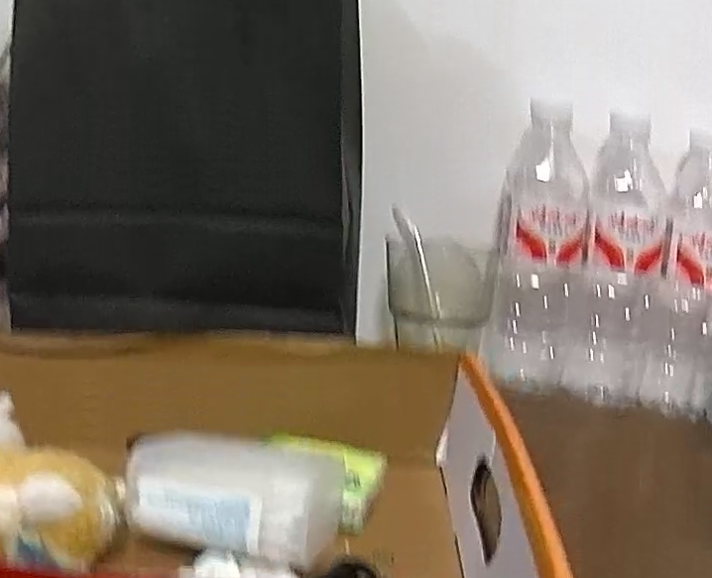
Comparing how far the plush toy at x=1, y=503 and the spot at x=394, y=123 are from the camera, the farther is the spot at x=394, y=123.
Looking through the camera, the spot at x=32, y=105 is about 50.4 cm away.
From where the picture was taken, the spot at x=87, y=192 is about 51.5 cm away.
Relative to the camera, the spot at x=405, y=49 sits at a depth of 57.7 cm.
